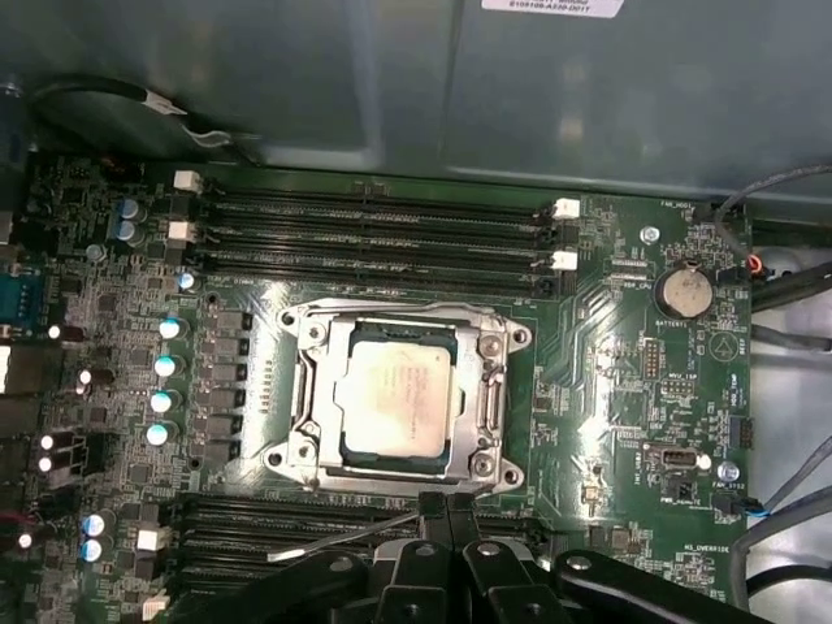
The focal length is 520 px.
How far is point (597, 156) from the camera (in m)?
0.19
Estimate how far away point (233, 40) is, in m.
0.14
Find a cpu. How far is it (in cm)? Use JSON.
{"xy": [402, 394], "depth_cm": 19.9}
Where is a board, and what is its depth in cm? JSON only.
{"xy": [623, 391], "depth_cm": 20.8}
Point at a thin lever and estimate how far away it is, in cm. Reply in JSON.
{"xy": [345, 537], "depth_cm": 19.5}
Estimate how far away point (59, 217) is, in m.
0.21
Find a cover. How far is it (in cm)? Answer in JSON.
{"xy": [490, 391], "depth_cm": 20.1}
